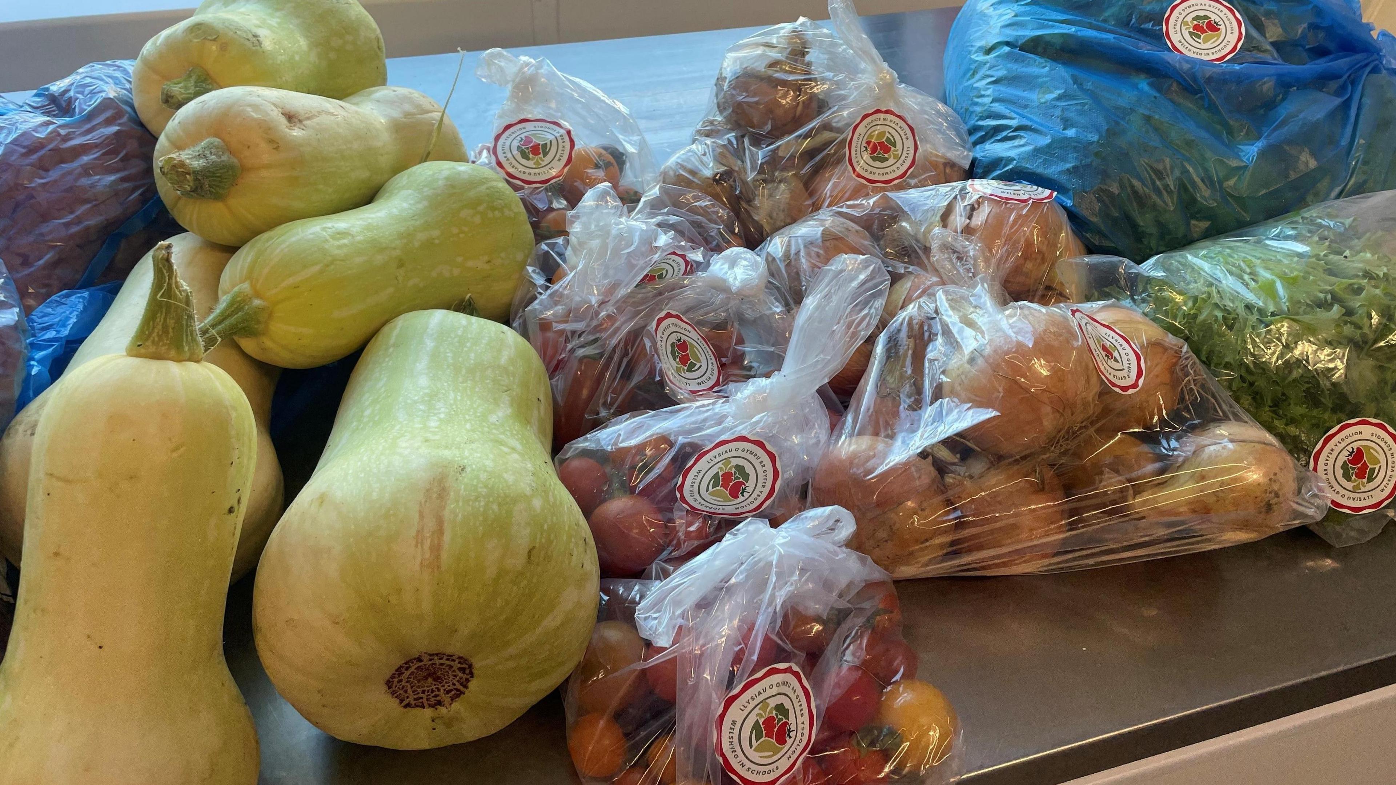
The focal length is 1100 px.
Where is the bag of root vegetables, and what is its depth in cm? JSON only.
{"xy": [1050, 443], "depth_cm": 48.8}
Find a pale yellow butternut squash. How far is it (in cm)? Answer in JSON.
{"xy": [429, 545], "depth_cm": 38.8}
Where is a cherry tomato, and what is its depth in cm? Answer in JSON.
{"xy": [610, 668], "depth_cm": 43.3}
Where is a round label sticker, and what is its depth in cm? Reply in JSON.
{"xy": [730, 478], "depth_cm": 48.2}
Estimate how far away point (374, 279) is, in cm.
49.7
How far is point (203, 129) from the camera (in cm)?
48.7
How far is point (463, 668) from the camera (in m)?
0.400
